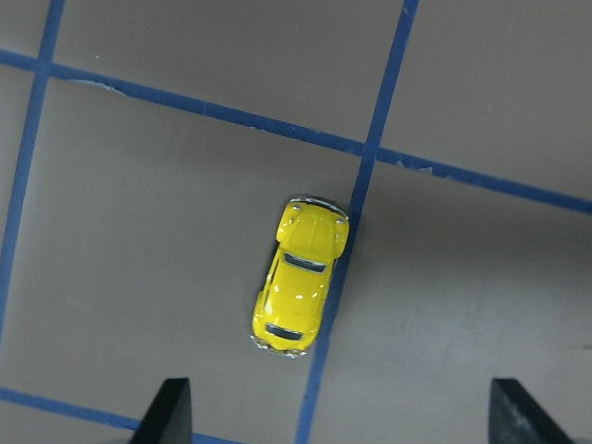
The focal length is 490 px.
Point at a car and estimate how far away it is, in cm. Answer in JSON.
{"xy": [313, 228], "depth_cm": 31.7}
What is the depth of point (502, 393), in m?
0.14
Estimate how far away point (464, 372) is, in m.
0.36
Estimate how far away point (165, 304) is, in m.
0.35
